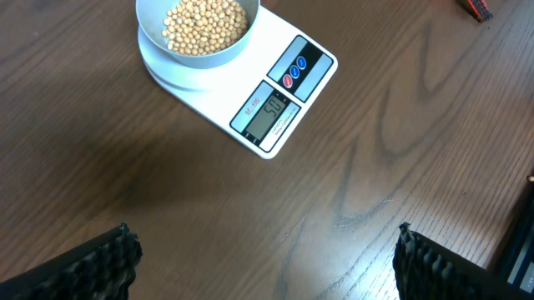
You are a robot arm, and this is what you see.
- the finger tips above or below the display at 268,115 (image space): below
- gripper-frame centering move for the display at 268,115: left by 0.001m / down by 0.027m
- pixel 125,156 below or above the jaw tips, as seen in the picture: above
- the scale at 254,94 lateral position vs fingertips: left by 0.016m
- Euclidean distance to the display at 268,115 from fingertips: 0.223m
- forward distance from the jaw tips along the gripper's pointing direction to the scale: 0.233m
